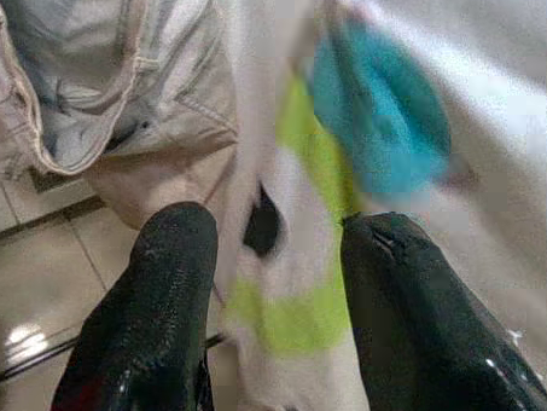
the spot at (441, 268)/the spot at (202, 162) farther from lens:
spot at (202, 162)
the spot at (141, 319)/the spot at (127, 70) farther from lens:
spot at (127, 70)
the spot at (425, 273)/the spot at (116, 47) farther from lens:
spot at (116, 47)
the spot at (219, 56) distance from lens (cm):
53.8
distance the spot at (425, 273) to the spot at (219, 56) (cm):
50.4
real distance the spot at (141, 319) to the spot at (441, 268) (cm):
4.4
